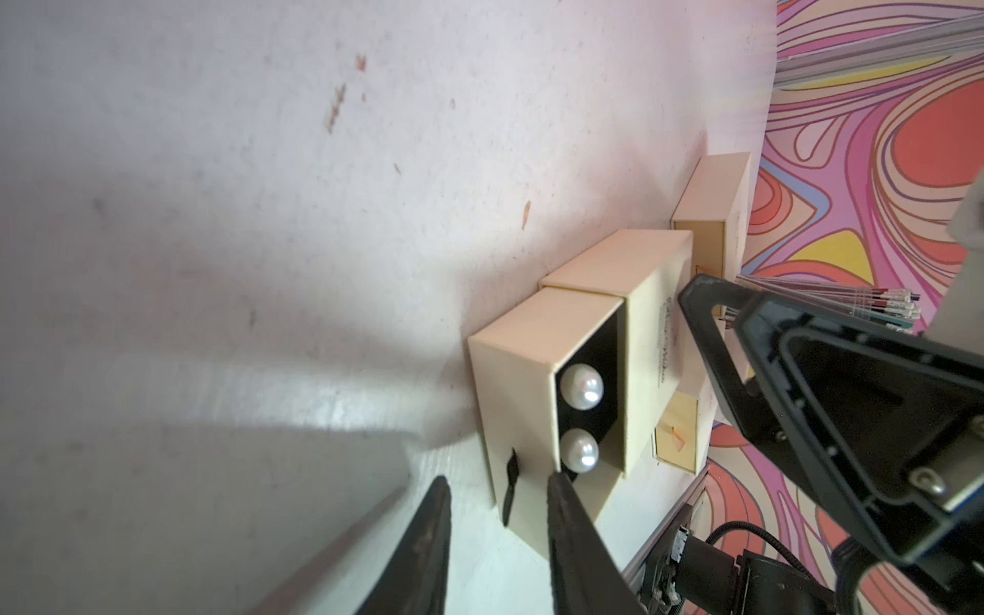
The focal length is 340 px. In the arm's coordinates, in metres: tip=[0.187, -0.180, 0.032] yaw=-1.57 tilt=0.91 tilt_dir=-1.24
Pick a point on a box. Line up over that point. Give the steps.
Box: at (712, 208)
Going straight down, the gripper lands at: (443, 464)
Gap right in the picture ≈ 0.235 m
Gap up in the picture ≈ 0.078 m
Picture right, in the arm's axes = (cos(yaw), sin(yaw)) = (cos(-1.57), sin(-1.57)) = (0.001, -1.000)
Picture up, in the arm's axes = (-sin(yaw), cos(yaw)) = (1.000, 0.001)
Move = gap right * picture right + gap up * picture up = 0.235 * (0.001, -1.000) + 0.078 * (1.000, 0.001) = (0.078, -0.235) m
New position = tip + move = (0.187, -0.180) + (0.078, -0.235) = (0.265, -0.415) m
Distance to move = sqrt(0.078^2 + (-0.235)^2) = 0.248 m
Already lined up (within 0.02 m)? 0.248 >= 0.02, so no
